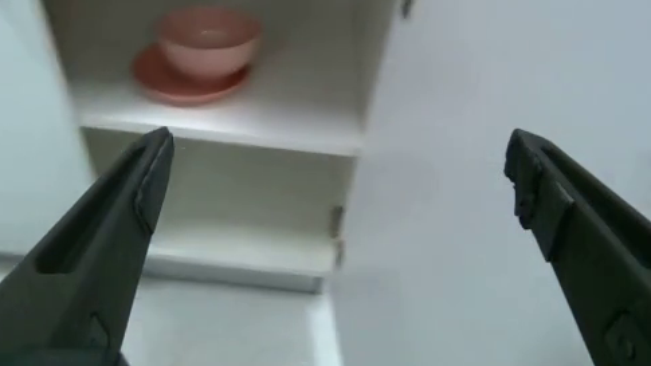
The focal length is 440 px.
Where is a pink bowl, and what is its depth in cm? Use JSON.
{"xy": [208, 34], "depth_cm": 63.9}
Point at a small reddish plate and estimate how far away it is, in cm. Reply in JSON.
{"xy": [172, 87], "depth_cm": 57.7}
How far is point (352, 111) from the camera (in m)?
0.600
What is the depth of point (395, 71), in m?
0.428
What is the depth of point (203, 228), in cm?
76.3
